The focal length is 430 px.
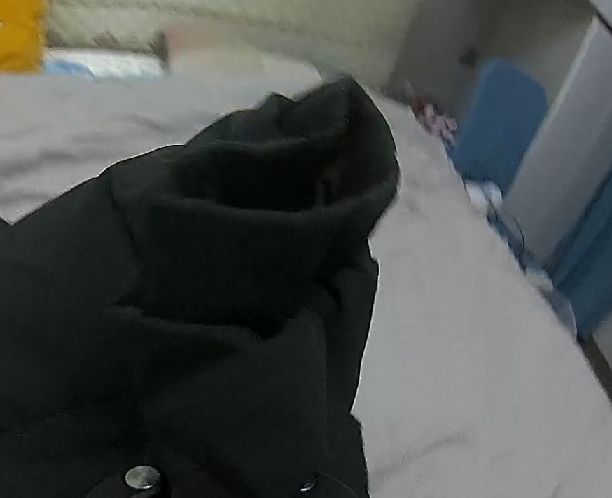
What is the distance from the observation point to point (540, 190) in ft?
5.423

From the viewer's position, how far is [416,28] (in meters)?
1.489

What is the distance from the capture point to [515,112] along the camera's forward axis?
1288 millimetres

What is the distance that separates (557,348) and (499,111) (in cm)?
82.2

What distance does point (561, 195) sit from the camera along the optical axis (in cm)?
174.9

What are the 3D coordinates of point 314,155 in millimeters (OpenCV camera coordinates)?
(2, -23, 106)

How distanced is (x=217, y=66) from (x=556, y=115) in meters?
1.206

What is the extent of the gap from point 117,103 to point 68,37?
0.564 m

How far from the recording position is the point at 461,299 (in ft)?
2.433

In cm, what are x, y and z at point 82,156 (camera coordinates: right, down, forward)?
(-36.2, -16.0, 63.6)

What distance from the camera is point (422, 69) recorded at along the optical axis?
1.626m

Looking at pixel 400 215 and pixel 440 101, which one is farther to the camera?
pixel 440 101

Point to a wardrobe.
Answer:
(578,22)

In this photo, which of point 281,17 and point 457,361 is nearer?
point 457,361

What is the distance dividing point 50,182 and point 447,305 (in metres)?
0.671

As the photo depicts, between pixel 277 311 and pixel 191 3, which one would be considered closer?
pixel 277 311

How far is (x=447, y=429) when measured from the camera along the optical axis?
1.648 ft

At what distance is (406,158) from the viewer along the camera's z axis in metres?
1.107
